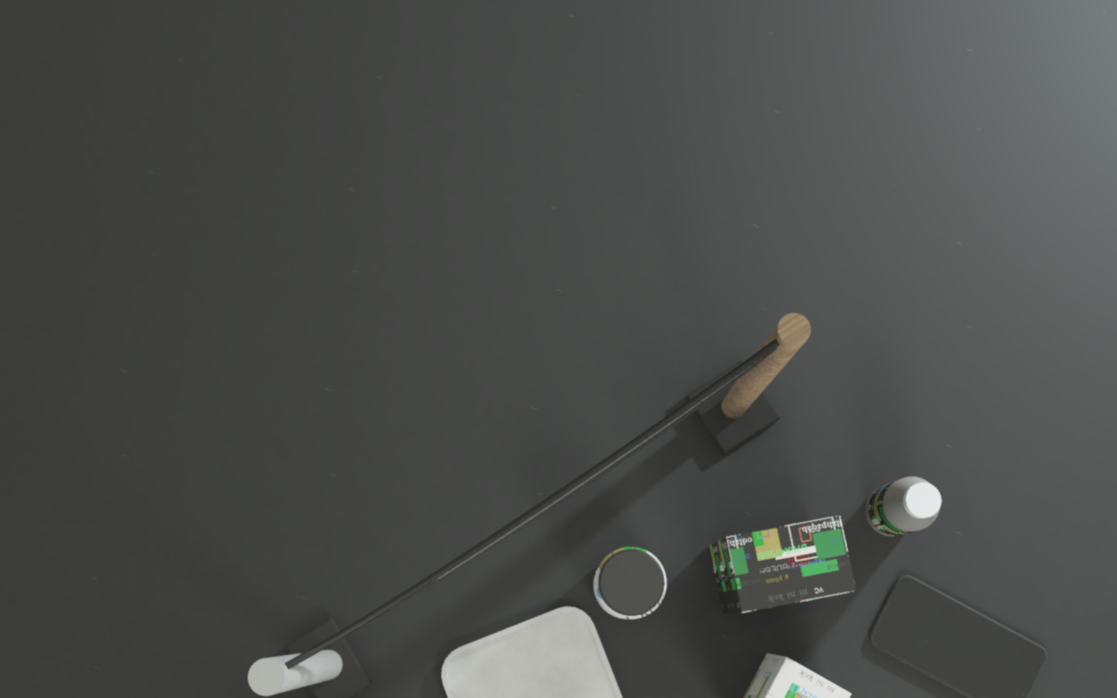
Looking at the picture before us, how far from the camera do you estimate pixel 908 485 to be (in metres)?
1.390

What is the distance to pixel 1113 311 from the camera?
153.6 cm

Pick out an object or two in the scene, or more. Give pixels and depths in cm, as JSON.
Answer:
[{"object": "bottle", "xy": [902, 506], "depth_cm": 138.4}, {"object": "phone", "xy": [955, 643], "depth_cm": 147.6}]

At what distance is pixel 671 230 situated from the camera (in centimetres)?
155.2

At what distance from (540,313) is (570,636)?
0.310m

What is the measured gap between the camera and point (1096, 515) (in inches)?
59.20

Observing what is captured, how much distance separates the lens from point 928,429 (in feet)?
4.981

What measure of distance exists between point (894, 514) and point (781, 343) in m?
0.353

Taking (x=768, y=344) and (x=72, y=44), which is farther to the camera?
(x=72, y=44)

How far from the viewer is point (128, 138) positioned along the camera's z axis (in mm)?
1571

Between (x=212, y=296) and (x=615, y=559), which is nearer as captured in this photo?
(x=615, y=559)

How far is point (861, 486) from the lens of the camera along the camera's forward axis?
4.952ft

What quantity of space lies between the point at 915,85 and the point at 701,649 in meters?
0.594

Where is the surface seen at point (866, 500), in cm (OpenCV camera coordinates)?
(29.3, 14.4, 150.7)

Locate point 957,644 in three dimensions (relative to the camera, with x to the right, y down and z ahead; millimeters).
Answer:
(372, 275, 1476)

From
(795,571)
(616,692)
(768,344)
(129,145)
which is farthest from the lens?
(129,145)

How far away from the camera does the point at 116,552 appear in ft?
4.931

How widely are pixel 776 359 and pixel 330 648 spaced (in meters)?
0.553
